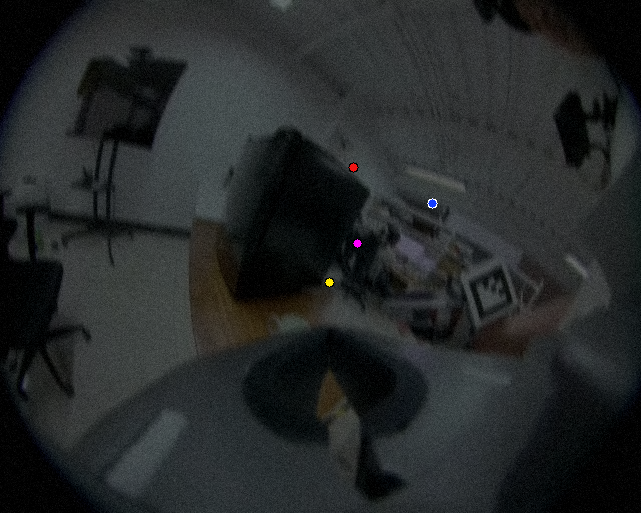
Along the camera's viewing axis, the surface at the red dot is 2.47 metres out.
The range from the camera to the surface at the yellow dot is 2.31 metres.
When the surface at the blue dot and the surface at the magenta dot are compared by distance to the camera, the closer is the surface at the magenta dot.
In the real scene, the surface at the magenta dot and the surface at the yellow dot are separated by 0.76 metres, point to point.
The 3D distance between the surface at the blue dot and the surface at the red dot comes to 2.63 metres.
